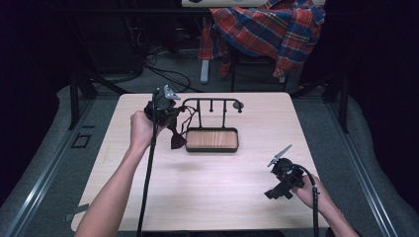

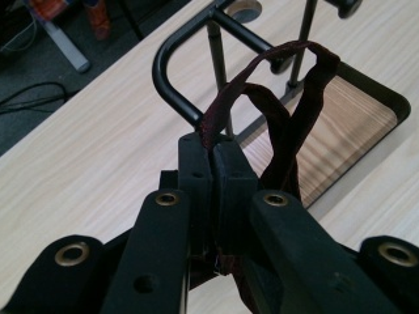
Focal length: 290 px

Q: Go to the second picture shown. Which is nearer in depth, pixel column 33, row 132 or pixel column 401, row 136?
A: Pixel column 401, row 136 is nearer the lens.
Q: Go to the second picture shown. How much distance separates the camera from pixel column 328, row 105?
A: The camera is 31.8 centimeters from pixel column 328, row 105.
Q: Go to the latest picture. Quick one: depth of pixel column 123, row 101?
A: It's 38.3 centimeters away.
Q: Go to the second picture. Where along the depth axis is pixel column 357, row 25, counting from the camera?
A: I'd estimate 36.7 centimeters.
